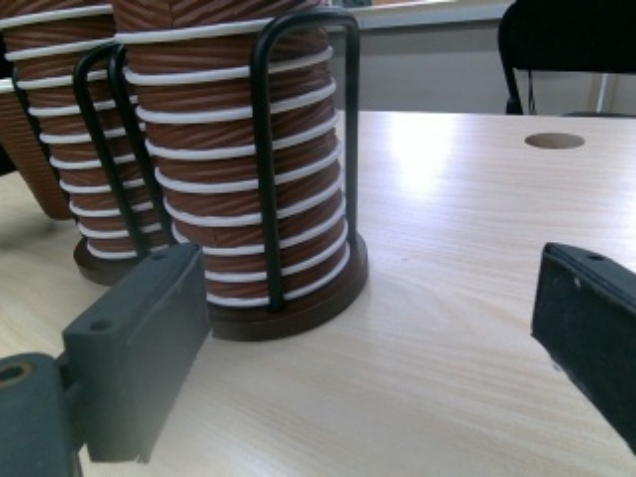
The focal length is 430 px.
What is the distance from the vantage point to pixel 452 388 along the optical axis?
164 mm

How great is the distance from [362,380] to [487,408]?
0.048 metres

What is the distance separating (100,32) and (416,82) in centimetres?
153.9

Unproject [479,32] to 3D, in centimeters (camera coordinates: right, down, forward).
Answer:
(53.3, -67.7, 139.4)

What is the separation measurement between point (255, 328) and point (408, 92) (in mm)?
1599

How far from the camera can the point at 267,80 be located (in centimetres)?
15.1

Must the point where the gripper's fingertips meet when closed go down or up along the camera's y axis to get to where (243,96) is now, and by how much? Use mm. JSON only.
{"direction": "up", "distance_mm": 58}

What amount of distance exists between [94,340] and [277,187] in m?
0.120

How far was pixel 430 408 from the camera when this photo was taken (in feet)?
0.515

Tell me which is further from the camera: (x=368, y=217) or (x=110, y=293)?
(x=368, y=217)

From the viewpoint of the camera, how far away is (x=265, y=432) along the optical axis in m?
0.158

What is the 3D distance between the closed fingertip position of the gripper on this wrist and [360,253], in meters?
0.124

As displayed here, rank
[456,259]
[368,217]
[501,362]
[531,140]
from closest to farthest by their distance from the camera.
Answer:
[501,362]
[456,259]
[368,217]
[531,140]

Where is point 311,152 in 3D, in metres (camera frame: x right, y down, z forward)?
(-0.003, -0.036, 0.181)

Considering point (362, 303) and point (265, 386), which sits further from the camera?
point (362, 303)

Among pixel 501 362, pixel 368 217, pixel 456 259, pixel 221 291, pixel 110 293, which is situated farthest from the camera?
pixel 368 217

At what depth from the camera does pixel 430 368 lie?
0.570 ft

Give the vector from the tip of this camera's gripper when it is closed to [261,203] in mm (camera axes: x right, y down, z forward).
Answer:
(-35, -20, 60)

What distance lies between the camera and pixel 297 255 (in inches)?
7.70

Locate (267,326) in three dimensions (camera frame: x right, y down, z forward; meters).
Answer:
(-0.023, 0.040, 0.196)

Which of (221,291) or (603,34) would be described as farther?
(603,34)

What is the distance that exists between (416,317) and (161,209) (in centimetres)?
13.4

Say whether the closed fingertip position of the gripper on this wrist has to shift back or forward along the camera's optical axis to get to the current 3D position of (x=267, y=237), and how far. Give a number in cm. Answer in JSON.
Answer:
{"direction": "forward", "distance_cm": 6.7}

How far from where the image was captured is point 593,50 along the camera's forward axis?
827 mm

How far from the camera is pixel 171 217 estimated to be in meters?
0.216

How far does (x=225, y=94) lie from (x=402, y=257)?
0.454ft

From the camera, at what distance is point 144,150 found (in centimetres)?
20.5
